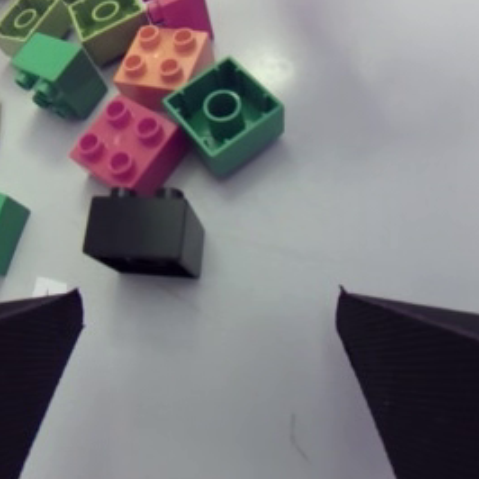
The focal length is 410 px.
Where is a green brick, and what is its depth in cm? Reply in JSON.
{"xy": [222, 108], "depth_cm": 15.0}
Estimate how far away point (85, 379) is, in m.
0.137
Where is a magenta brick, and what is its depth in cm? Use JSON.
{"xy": [130, 148], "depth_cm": 14.5}
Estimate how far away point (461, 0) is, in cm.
17.1
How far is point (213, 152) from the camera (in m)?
0.136
